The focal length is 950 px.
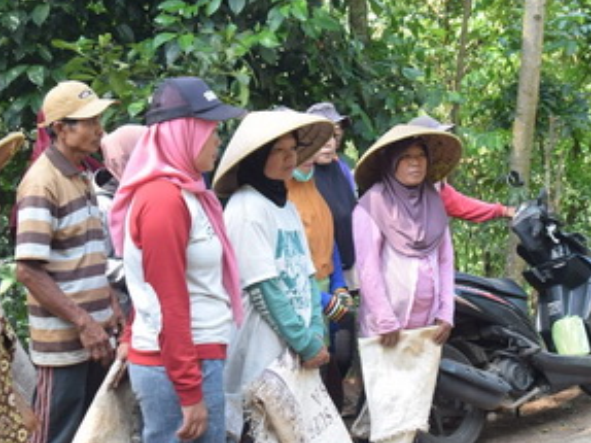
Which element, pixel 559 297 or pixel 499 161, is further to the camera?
pixel 499 161

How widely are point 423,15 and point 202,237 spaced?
6.30m

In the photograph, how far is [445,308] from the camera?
4.75 meters

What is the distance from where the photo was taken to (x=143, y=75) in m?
5.25

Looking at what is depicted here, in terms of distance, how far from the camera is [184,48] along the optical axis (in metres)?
4.95

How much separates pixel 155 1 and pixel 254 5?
0.82 m

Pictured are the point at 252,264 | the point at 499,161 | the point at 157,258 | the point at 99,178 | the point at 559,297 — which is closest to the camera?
the point at 157,258

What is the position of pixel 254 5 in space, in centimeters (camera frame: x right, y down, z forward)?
(-24, -126, 551)

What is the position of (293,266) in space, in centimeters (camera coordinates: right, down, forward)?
(-1, 18, 385)

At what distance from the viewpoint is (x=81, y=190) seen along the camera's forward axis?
3.97 metres

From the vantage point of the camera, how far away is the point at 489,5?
8.83 meters

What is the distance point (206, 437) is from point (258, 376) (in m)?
0.56

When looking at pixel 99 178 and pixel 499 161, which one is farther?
pixel 499 161

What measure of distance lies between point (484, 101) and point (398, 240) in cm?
453

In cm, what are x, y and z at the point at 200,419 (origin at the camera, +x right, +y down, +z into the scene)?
(-31, 65, 313)

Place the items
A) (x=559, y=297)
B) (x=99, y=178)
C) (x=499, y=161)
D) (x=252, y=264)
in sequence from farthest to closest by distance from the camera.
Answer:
(x=499, y=161)
(x=559, y=297)
(x=99, y=178)
(x=252, y=264)

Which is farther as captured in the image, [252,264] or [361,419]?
[361,419]

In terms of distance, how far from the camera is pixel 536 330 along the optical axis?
5518mm

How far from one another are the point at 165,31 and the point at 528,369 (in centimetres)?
278

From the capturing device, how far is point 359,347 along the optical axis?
4682 millimetres

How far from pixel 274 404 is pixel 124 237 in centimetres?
97

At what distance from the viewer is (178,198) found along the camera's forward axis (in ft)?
10.1

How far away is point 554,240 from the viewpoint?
5638 mm
